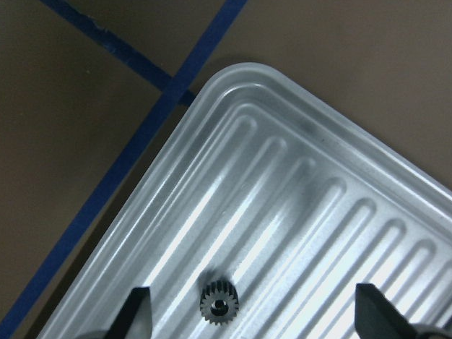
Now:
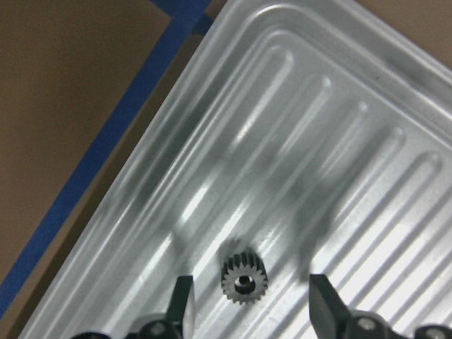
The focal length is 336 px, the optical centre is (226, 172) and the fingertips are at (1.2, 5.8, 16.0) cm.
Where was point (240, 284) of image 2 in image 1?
[215, 307]
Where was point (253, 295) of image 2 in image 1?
[227, 316]
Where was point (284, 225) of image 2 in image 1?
[252, 257]
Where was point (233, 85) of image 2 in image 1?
[210, 144]
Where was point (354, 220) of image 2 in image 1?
[308, 252]
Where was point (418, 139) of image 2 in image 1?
[356, 187]
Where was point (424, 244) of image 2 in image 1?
[366, 273]
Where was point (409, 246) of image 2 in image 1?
[355, 274]
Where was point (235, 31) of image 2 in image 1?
[213, 103]
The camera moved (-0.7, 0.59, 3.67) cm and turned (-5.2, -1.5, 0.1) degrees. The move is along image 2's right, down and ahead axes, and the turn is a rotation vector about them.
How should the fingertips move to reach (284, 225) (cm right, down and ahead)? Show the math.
Match in image 1: (252, 257)
Lens distortion: small
With the camera's turn undone = (252, 257) rotated by (5.2, 1.5, -0.1) degrees = (260, 225)
Disparity in x = 260 - 284 = -24 px
Pixels from centre = 260 - 226 = 34 px
Depth = (focal length * move right - pixels from centre * move ahead) / disparity = (336 * (-0.7) - 34 * 3.67) / (-24) = (-235.2 - 124.78) / (-24) = -359.98 / (-24) = 15.0 cm
Right of the camera = (x - centre x) * depth / focal length = (284 - 226) * 15.0 / 336 = 2.6 cm
Down from the camera = (y - centre y) * depth / focal length = (225 - 172) * 15.0 / 336 = 2.4 cm
From the fingertips = (right, down, depth) - fingertips = (2.6, 2.4, 15.0) - (1.2, 5.8, 16.0) = (1.4, -3.4, -1.0) cm
Is that point where the fingertips would close? no
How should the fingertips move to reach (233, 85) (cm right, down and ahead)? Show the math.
Match in image 1: (210, 144)
Lens distortion: small
With the camera's turn undone = (210, 144) rotated by (5.2, 1.5, -0.1) degrees = (219, 113)
Disparity in y = 113 - 85 = 28 px
Pixels from centre = 113 - 172 = -59 px
Depth = (focal length * move down - pixels from centre * move ahead) / disparity = (336 * 0.59 - (-59) * 3.67) / 28 = (198.24 - (-216.53)) / 28 = 414.77 / 28 = 14.8 cm
Right of the camera = (x - centre x) * depth / focal length = (233 - 226) * 14.8 / 336 = 0.3 cm
Down from the camera = (y - centre y) * depth / focal length = (85 - 172) * 14.8 / 336 = -3.8 cm
From the fingertips = (right, down, depth) - fingertips = (0.3, -3.8, 14.8) - (1.2, 5.8, 16.0) = (-0.9, -9.6, -1.2) cm
Is that point where the fingertips would close? no
